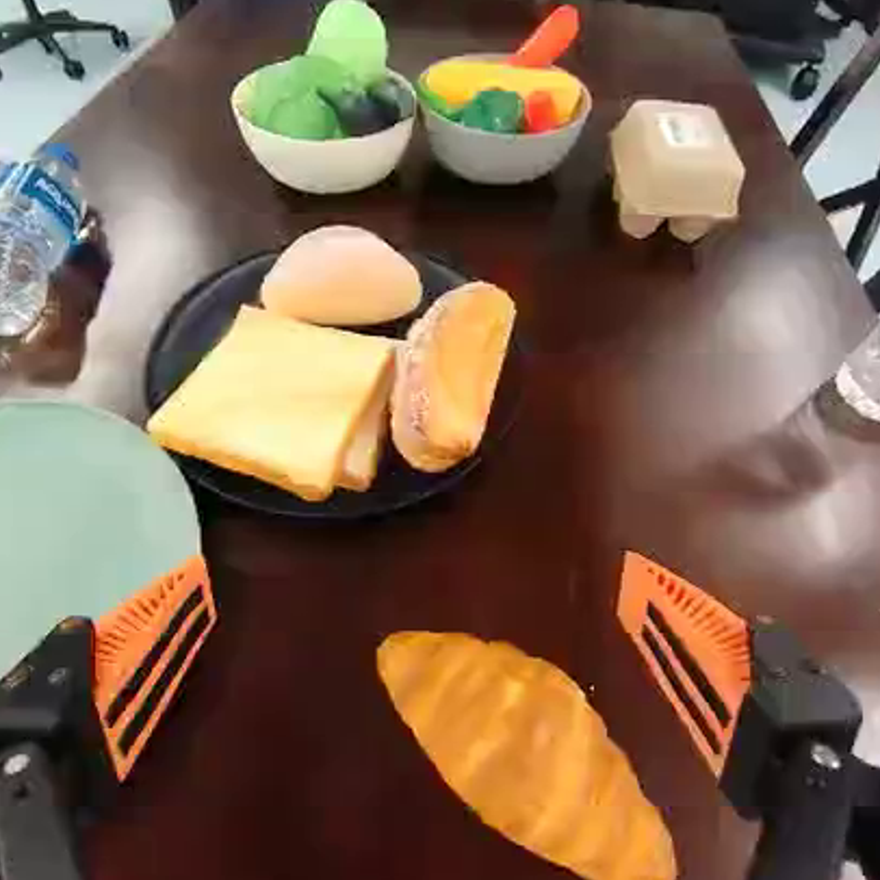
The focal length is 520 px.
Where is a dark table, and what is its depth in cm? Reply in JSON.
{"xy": [655, 425], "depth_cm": 35.2}
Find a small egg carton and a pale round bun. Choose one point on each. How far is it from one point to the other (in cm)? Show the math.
Small egg carton: at (677, 165), depth: about 42.5 cm
Pale round bun: at (341, 278), depth: about 35.4 cm
Offset in the image plane: about 29.0 cm
Depth offset = 42.5 - 35.4 = 7.1 cm
Straight-line distance = sqrt(offset in the image plane^2 + depth offset^2) = sqrt(29.0^2 + 7.1^2) = 29.9 cm
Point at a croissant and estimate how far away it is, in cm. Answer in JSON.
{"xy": [529, 764], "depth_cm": 20.1}
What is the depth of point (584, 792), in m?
0.200
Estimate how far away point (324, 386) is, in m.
0.310
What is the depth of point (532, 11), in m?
0.784
